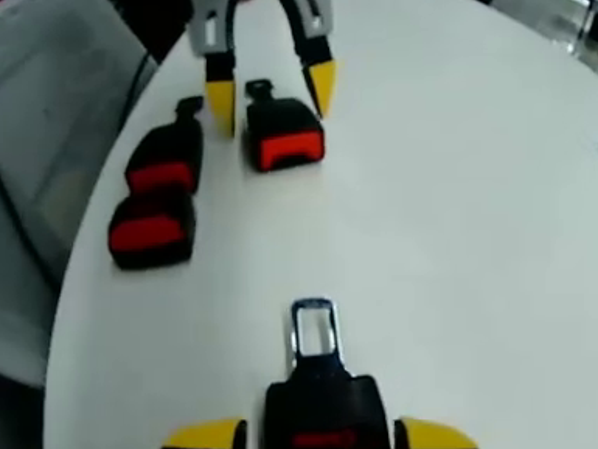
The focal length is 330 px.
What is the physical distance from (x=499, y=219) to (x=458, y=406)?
0.458 ft

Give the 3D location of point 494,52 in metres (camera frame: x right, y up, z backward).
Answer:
(0.382, 0.367, -0.511)

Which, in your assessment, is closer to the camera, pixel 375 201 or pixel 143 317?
pixel 143 317

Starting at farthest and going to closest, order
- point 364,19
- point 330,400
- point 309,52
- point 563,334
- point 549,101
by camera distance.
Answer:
point 364,19 → point 549,101 → point 309,52 → point 563,334 → point 330,400

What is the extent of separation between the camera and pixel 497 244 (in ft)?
0.634

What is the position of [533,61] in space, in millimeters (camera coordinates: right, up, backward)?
(512, 395, -532)

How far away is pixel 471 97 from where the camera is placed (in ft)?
1.110

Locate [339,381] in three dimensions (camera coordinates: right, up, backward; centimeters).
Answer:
(1.6, -6.1, -11.8)

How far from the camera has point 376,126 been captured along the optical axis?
277 mm

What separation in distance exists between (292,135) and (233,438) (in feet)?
0.598

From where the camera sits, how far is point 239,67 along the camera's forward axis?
1.229 ft

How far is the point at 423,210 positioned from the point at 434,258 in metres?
0.039

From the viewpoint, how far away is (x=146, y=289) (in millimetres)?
176

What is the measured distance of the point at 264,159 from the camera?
22.1 centimetres

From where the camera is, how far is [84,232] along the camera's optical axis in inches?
8.17

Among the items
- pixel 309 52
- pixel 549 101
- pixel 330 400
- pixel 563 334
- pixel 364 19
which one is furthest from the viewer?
pixel 364 19

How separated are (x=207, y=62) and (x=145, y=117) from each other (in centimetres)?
13.7

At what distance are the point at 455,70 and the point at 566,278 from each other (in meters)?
0.341

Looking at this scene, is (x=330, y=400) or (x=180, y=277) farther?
(x=180, y=277)

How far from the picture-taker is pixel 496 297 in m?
0.168

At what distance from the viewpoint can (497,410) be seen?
4.92 inches

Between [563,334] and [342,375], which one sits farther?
[563,334]

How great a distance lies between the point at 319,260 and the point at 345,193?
0.189 ft
